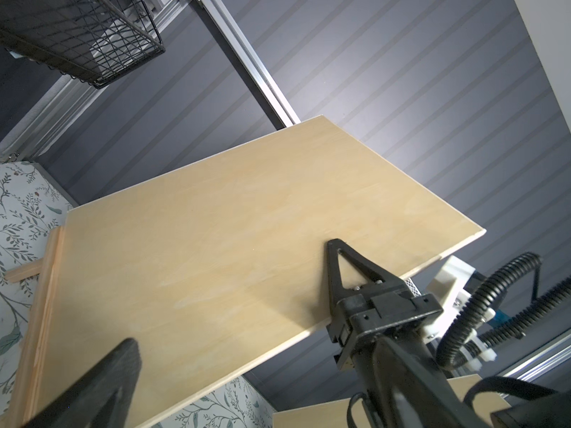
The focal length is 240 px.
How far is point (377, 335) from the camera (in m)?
0.167
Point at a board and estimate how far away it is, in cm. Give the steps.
Pixel: (192, 260)
Edges: (45, 356), (385, 160)
Size in pixels = √((385 - 45)² + (356 - 160)²) = 392 px
True size ≈ 42.6 cm
Distance from the camera = focal length × true size / size in pixels = 240 × 42.6 / 392 = 26.1 cm
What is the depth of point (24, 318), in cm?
30.8
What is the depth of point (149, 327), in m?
0.213
